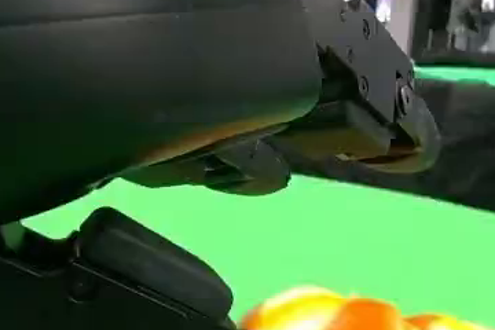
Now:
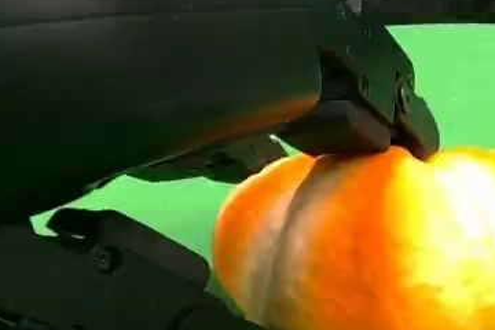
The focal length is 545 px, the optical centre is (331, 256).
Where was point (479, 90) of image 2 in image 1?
[443, 260]
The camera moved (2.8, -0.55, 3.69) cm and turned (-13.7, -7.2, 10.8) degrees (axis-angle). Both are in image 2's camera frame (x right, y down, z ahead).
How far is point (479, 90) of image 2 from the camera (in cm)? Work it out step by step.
In image 1: (443, 260)
Lens distortion: small
With the camera's turn undone = (443, 260) rotated by (13.7, 7.2, -10.8) degrees = (507, 96)
Disparity in x = 507 - 479 = 28 px
Pixels from centre = 507 - 331 = 176 px
Depth = (focal length * move right - pixels from centre * move ahead) / disparity = (545 * 2.8 - 176 * 3.69) / 28 = (1526 - 649.44) / 28 = 876.56 / 28 = 31.3 cm
